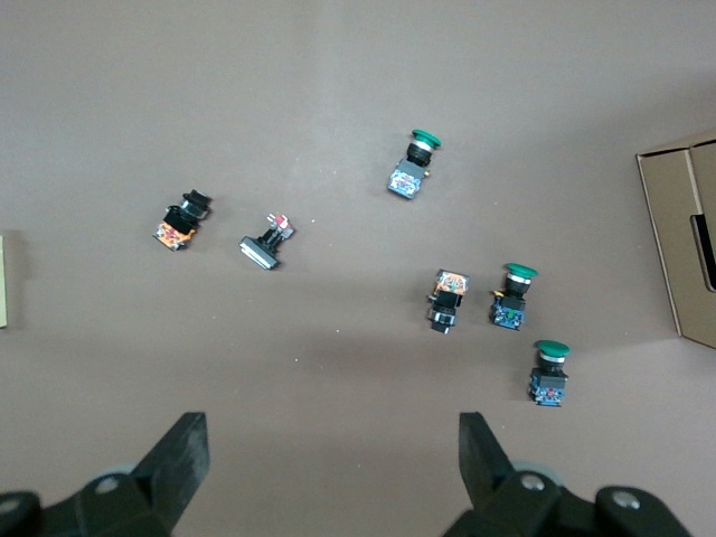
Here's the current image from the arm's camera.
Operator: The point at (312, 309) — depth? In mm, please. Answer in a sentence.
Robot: The depth is 557 mm.
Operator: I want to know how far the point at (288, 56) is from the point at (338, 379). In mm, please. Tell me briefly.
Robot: Roughly 409 mm.
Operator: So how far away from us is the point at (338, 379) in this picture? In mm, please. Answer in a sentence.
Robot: I'd estimate 567 mm.
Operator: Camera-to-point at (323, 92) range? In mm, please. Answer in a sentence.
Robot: I'd estimate 525 mm.
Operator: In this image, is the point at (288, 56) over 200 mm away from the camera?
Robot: Yes.
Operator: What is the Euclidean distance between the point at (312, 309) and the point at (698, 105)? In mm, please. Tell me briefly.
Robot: roughly 533 mm
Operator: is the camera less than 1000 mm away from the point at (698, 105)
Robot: Yes.
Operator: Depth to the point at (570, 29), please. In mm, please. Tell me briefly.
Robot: 512 mm.
